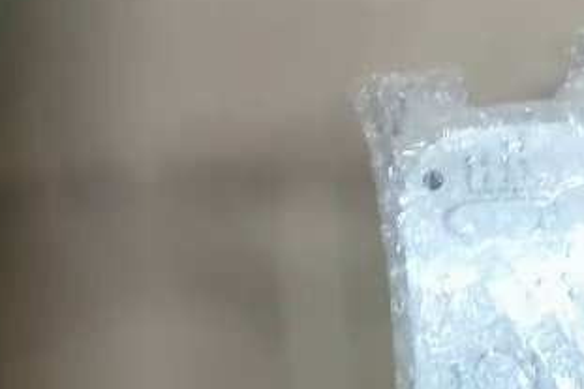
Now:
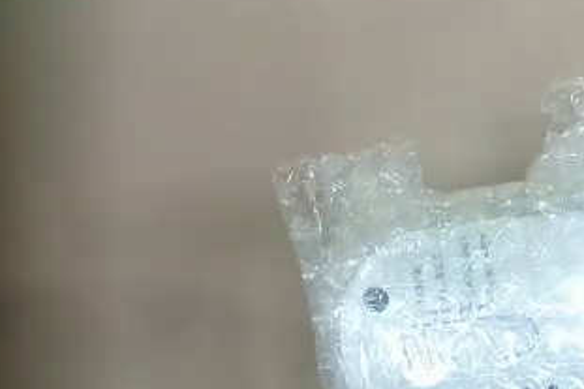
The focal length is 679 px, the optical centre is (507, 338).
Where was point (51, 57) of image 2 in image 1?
out of view
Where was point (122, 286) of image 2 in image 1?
[147, 171]
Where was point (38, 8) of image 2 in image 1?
out of view
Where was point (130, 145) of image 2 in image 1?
[162, 31]
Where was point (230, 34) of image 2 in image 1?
out of view
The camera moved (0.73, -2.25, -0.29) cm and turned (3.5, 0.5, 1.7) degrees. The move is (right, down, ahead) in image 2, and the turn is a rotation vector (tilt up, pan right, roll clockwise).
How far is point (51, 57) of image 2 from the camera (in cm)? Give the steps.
Same point in image 1: out of view, so can't triangulate
Depth by eye ≈ 19.4 cm
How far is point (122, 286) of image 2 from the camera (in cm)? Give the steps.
Same point in image 1: (147, 171)
Lens distortion: too large to triangulate
Depth by eye ≈ 20.6 cm
